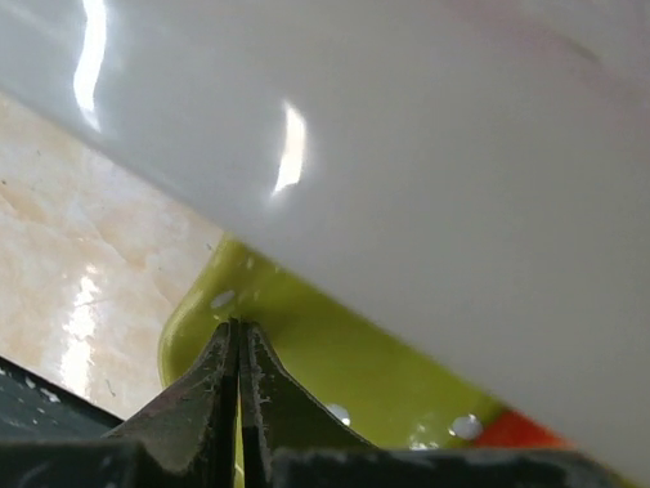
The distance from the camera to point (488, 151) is five inches.
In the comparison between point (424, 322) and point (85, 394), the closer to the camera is point (424, 322).
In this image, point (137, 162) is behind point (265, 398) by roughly two inches.
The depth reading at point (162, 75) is five inches.
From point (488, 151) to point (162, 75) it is three inches.
